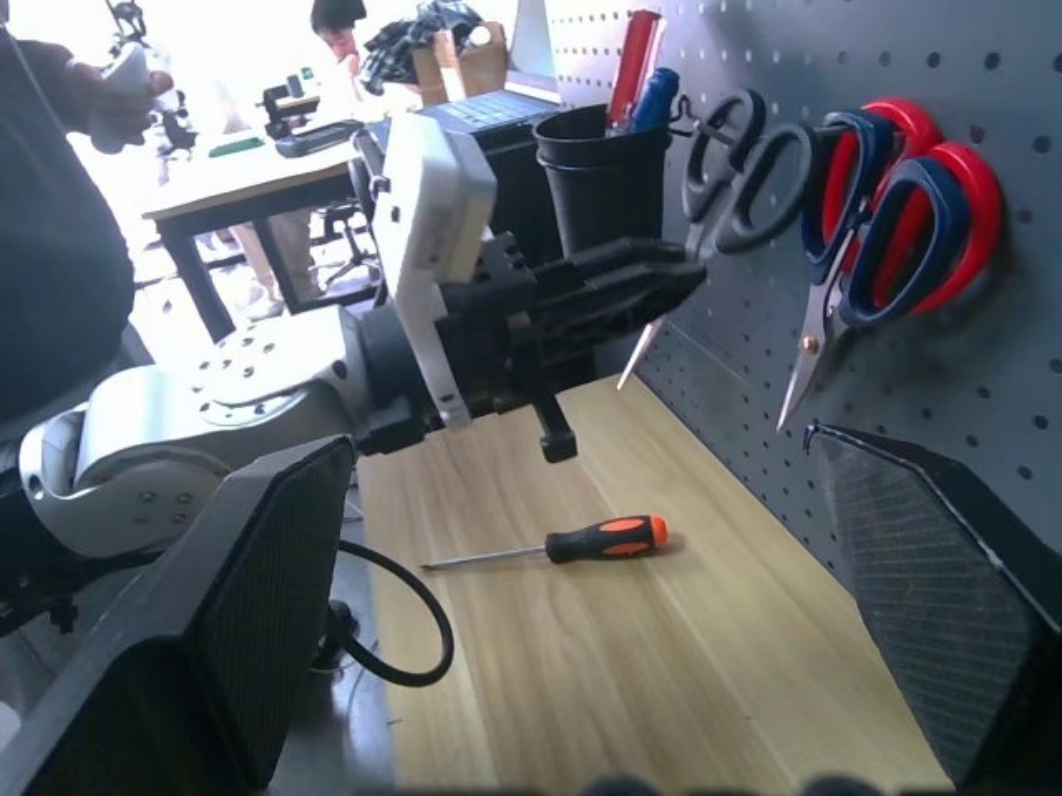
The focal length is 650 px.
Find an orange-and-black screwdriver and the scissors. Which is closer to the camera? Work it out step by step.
Orange-and-black screwdriver: pixel (624, 538), depth ≈ 44.6 cm
Scissors: pixel (953, 211), depth ≈ 22.2 cm
Comparison: 22.2 < 44.6
Closer: scissors
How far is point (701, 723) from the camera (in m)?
0.343
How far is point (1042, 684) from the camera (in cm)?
6.0
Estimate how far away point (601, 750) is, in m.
0.339
